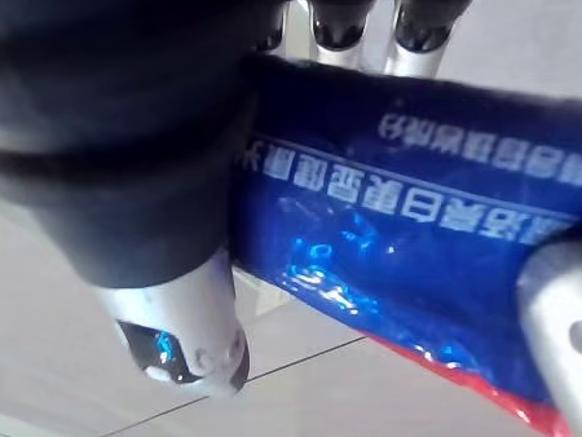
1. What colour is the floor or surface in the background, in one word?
Grey
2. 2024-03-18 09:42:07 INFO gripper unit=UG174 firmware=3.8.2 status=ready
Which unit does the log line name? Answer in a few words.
UG174
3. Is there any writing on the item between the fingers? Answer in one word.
Yes
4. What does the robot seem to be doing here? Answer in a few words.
Gripping a printed package
5. how much further is point (503, 71) than the spot at (444, 251) from the cam
Tell me briefly.
15.1 inches.
